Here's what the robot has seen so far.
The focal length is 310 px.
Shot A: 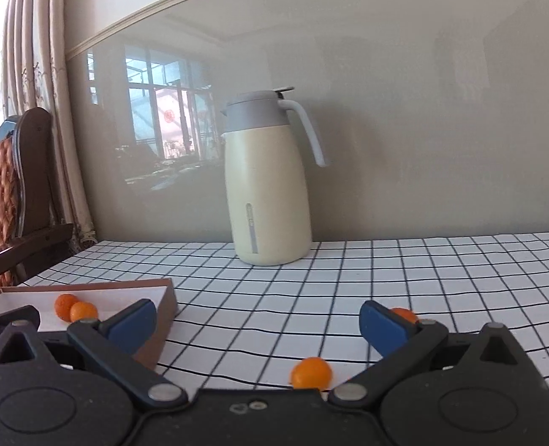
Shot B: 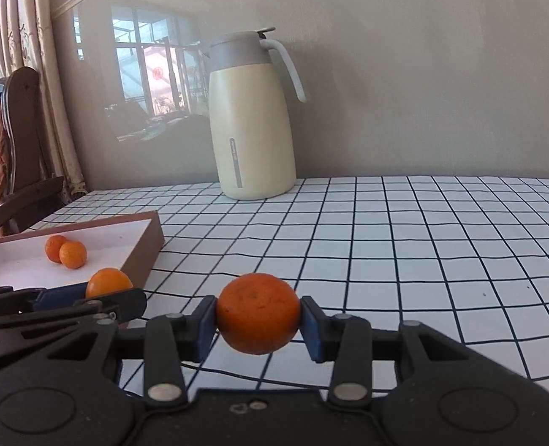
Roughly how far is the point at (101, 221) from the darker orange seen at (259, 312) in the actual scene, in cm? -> Approximately 35.5 centimetres.
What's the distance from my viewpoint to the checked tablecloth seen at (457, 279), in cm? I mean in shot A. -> Approximately 36.6 centimetres.
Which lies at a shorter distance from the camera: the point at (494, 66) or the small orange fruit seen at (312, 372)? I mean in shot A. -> The small orange fruit seen at (312, 372) is closer.
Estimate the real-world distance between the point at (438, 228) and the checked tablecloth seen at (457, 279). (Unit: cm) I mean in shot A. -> It's about 18.7 centimetres.
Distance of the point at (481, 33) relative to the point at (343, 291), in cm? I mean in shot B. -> 52.9 centimetres or so.
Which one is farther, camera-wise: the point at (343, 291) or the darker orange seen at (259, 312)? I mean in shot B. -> The farther one is the point at (343, 291).
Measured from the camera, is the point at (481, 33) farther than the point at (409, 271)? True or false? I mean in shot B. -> True
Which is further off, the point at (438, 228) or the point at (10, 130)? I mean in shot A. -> The point at (10, 130), it's more distant.
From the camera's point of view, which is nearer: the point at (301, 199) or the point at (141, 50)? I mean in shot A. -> The point at (301, 199) is closer.
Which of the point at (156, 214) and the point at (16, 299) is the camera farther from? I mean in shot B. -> The point at (156, 214), I'd say.
